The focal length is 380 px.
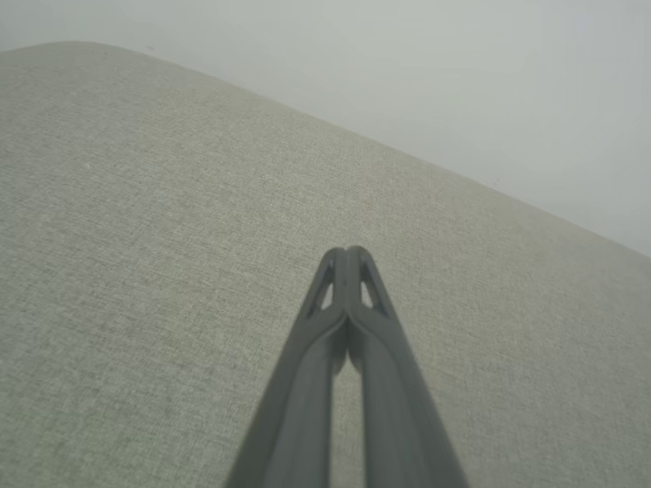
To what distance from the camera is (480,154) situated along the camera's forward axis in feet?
2.098

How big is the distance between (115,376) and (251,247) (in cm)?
10.5

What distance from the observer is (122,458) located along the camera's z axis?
0.534 feet

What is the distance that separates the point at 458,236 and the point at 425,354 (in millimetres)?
142

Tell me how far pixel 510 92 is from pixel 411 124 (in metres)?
0.163

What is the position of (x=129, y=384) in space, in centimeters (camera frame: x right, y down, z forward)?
(-8.8, 6.4, 18.1)

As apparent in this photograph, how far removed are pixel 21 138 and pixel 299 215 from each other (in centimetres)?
20.2

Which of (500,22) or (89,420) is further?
(500,22)

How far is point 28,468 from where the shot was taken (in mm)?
152

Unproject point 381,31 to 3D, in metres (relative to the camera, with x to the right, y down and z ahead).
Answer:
(0.085, -0.324, 0.560)

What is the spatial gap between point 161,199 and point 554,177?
643 mm

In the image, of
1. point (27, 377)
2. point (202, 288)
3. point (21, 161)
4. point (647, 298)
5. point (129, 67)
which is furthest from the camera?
point (129, 67)

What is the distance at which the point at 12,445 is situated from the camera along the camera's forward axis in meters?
0.156

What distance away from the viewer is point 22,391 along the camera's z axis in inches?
6.62

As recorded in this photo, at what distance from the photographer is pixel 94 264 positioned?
216 millimetres

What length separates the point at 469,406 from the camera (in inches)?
8.53

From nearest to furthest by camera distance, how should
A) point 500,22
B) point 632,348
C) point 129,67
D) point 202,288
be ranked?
point 202,288
point 632,348
point 129,67
point 500,22

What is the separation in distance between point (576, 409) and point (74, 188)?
0.353m

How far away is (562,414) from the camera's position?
0.228 metres

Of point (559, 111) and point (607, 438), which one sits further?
point (559, 111)

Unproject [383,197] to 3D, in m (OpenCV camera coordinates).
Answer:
(0.055, -0.044, 0.350)

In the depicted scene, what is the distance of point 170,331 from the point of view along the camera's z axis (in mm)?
202

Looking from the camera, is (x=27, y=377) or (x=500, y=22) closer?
(x=27, y=377)
